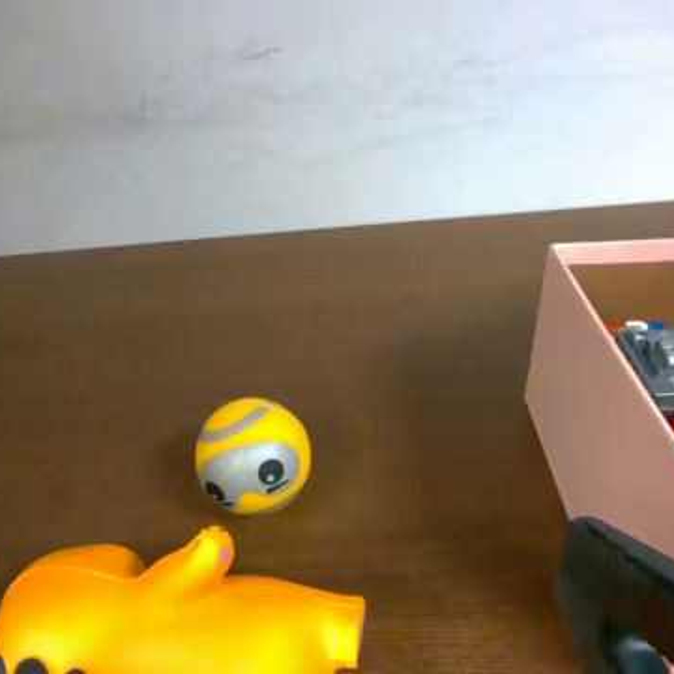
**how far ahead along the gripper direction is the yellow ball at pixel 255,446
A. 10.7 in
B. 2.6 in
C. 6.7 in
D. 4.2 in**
C

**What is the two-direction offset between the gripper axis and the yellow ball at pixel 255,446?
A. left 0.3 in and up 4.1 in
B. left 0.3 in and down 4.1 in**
B

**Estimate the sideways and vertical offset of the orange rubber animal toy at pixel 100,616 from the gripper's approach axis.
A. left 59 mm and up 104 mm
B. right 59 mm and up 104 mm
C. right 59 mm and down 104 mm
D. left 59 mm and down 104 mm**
D

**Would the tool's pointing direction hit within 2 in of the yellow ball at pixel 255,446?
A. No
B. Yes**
A

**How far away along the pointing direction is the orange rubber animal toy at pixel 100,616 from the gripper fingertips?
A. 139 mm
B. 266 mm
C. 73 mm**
C

